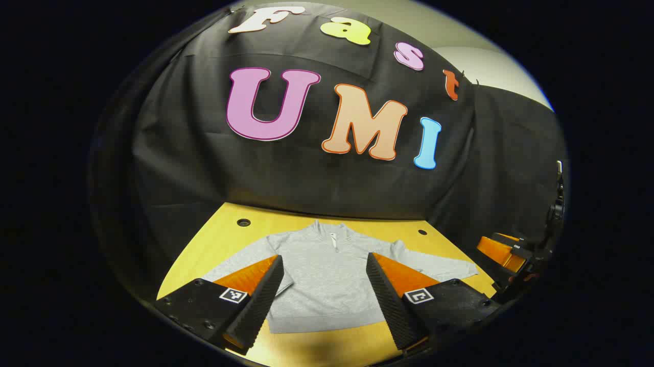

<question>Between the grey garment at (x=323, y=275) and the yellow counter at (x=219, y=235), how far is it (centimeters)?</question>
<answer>36.0 centimetres</answer>
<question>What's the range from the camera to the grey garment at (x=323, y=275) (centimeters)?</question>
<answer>39.1 centimetres</answer>
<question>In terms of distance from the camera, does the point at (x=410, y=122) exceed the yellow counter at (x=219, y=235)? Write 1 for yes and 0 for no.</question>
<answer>1</answer>
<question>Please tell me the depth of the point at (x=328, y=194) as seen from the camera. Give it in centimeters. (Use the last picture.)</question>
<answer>67.1 centimetres</answer>
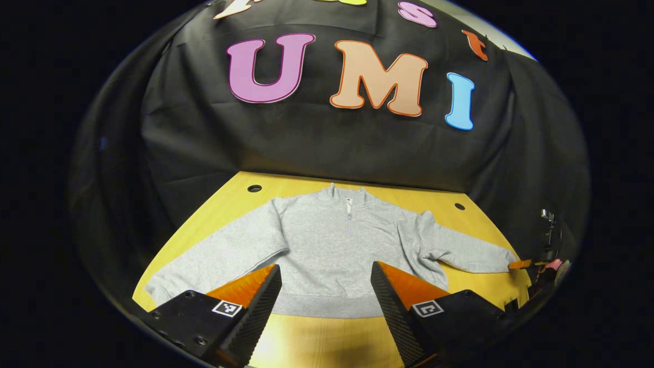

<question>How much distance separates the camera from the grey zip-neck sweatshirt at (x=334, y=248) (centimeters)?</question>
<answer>39.4 centimetres</answer>
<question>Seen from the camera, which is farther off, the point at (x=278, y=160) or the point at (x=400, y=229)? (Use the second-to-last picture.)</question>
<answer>The point at (x=400, y=229)</answer>
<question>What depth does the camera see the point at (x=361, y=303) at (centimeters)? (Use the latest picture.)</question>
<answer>25.2 centimetres</answer>
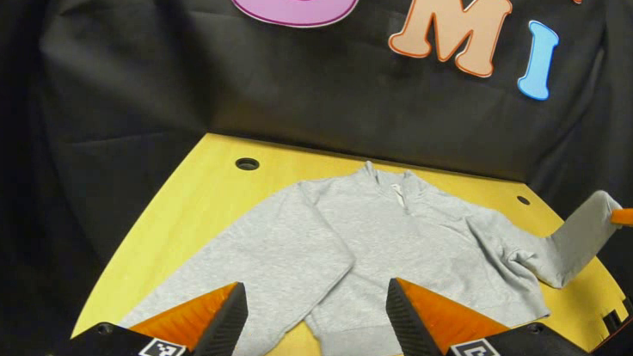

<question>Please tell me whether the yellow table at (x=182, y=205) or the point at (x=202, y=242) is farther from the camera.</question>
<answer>The yellow table at (x=182, y=205)</answer>
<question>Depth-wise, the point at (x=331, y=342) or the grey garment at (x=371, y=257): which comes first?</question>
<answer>The point at (x=331, y=342)</answer>
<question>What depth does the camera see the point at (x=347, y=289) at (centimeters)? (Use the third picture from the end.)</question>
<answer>34.9 centimetres</answer>
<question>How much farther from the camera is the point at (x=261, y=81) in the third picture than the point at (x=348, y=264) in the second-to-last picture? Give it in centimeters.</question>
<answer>23.6 centimetres</answer>
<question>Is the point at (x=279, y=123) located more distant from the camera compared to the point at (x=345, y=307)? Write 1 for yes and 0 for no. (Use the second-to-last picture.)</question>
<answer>1</answer>
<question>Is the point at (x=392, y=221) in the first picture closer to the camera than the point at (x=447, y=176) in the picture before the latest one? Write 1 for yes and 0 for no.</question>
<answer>0</answer>
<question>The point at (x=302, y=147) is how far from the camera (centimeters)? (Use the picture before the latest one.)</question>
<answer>63.4 centimetres</answer>
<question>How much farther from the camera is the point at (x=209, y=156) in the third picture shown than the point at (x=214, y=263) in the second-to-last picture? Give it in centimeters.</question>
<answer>30.1 centimetres</answer>
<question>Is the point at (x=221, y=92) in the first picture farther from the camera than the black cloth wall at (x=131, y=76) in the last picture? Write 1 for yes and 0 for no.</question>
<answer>0</answer>
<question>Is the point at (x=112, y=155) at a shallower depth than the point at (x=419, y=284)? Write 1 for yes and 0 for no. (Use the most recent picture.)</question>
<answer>0</answer>
